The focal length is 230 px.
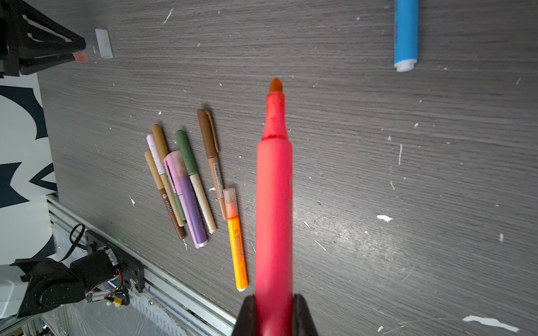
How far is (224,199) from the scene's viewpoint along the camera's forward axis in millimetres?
301

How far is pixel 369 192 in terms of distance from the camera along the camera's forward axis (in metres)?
0.214

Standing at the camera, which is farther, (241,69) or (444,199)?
(241,69)

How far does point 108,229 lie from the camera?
519 mm

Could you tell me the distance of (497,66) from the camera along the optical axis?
15.5 centimetres

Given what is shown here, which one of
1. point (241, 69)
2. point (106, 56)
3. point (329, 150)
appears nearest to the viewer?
point (329, 150)

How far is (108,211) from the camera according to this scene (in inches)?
19.80

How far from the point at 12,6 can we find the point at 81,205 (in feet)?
1.422

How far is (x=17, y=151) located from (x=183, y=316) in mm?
564

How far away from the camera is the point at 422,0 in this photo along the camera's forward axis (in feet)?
0.561

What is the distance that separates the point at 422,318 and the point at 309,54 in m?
0.259

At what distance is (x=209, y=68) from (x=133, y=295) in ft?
1.544

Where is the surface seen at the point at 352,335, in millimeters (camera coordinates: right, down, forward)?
(94, 176, 247)

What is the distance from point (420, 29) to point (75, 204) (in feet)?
2.531

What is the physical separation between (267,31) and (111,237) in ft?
1.722

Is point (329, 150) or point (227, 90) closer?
point (329, 150)

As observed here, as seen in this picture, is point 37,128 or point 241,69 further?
point 37,128

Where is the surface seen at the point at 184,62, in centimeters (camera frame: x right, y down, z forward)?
(-11.1, -13.0, 31.1)

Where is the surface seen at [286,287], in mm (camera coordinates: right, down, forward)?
(7, 42, 84)

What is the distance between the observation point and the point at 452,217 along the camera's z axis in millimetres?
182

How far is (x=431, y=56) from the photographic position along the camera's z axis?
174mm

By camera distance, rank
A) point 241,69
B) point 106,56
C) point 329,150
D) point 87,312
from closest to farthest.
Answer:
point 329,150 < point 241,69 < point 106,56 < point 87,312

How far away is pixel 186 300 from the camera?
0.403m
